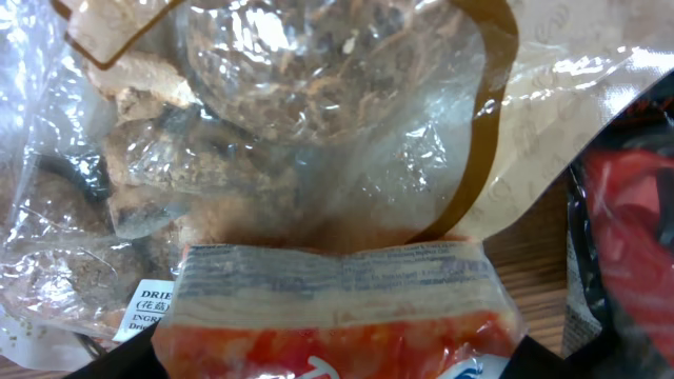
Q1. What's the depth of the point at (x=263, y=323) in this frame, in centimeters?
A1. about 6.4 centimeters

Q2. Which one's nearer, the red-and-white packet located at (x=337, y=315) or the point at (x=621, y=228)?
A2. the red-and-white packet located at (x=337, y=315)

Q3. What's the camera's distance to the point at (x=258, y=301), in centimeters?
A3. about 6.8 centimeters

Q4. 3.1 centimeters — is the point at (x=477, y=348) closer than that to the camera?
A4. no

